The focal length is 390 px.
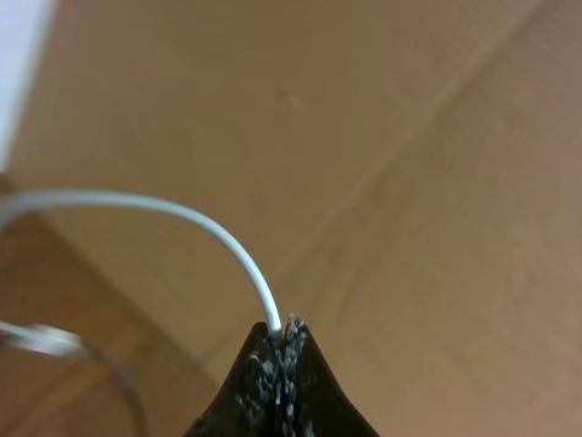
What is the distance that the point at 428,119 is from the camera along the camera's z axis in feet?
1.215

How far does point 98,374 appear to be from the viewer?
44.5cm

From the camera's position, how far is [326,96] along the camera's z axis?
390 millimetres

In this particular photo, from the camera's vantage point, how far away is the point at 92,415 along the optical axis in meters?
0.408

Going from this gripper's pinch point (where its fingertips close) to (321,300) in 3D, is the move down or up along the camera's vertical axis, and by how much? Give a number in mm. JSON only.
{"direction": "down", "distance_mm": 60}

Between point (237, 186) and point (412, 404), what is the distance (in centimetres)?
32.5

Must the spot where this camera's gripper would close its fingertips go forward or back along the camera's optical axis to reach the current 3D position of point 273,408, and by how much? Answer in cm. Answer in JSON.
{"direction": "back", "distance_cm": 3.6}

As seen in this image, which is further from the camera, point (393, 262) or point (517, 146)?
point (393, 262)

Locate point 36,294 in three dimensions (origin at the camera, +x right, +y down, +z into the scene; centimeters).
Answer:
(-31.4, 9.4, 46.7)

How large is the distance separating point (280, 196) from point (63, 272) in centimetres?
32.2

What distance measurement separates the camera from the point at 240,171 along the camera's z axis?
1.454 ft

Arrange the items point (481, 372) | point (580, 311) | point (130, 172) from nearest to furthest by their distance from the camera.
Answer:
point (580, 311)
point (481, 372)
point (130, 172)

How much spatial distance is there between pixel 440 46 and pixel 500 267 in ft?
0.701

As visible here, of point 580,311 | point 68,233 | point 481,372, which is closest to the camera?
point 580,311

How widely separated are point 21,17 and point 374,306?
1.698ft

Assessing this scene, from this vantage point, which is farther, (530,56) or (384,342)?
(384,342)

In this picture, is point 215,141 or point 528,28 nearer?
point 528,28

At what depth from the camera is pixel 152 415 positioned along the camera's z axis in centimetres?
44.9

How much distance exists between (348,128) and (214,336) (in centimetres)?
32.8

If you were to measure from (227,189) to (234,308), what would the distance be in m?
0.158

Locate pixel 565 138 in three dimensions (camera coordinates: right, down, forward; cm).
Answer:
(23.4, -6.8, 34.5)

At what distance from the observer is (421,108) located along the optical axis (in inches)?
14.54

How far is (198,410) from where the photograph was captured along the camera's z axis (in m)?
0.491

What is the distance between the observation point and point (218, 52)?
0.410 metres

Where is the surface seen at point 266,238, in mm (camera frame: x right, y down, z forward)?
(-30, 23, 458)

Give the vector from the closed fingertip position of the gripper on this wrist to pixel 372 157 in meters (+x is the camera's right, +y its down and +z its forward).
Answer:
(0.086, -0.095, 0.299)

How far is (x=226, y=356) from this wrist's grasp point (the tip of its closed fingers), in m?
0.473
